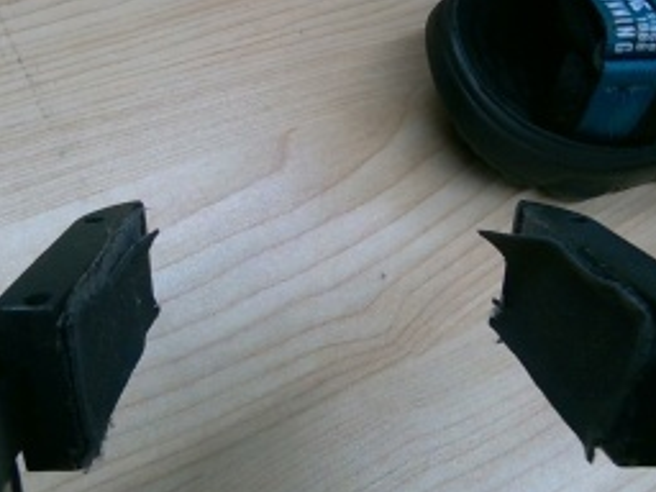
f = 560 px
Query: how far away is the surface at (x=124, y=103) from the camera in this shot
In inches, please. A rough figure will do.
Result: 7 in
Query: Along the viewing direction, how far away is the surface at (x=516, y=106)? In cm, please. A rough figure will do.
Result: 18 cm
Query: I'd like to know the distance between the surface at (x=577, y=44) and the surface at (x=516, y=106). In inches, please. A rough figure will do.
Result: 1 in
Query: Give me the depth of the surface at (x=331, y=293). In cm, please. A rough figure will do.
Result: 17 cm
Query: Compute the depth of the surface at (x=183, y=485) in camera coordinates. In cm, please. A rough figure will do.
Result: 13 cm
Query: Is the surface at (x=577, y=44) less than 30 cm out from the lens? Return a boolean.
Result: True
